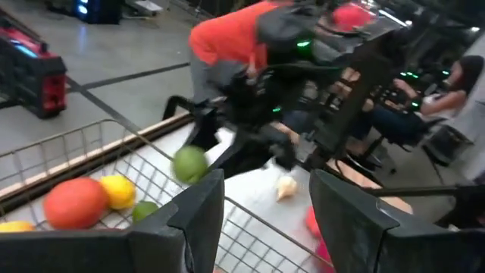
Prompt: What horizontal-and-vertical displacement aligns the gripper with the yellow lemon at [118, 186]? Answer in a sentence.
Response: The gripper is lined up with the yellow lemon at [118, 186] once it moves 22.2 centimeters left and 15.8 centimeters down.

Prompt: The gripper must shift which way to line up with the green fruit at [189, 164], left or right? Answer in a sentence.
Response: The green fruit at [189, 164] lies to the gripper's left.

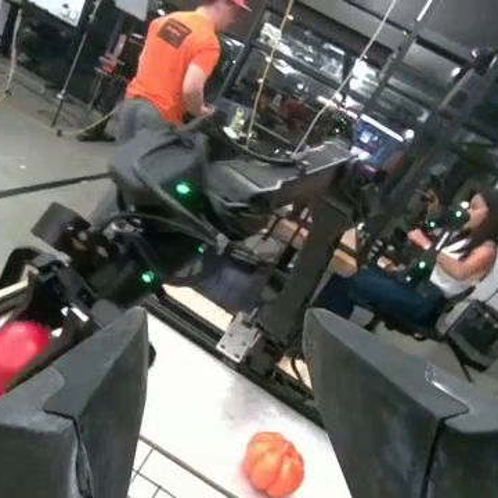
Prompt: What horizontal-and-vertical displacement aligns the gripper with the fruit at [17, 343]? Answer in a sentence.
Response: The gripper is lined up with the fruit at [17, 343] once it moves 14.6 centimeters left and 13.5 centimeters down.

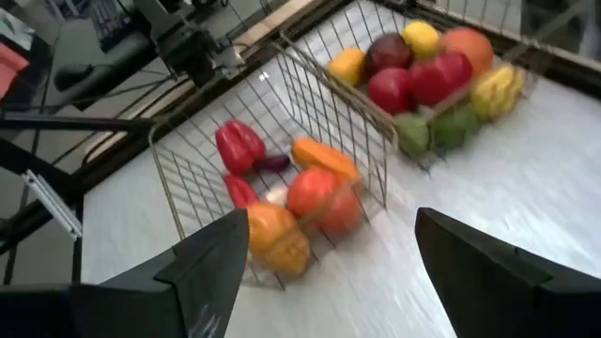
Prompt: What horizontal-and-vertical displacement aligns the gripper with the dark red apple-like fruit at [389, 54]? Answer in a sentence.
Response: The gripper is lined up with the dark red apple-like fruit at [389, 54] once it moves 11.2 centimeters right and 6.0 centimeters up.

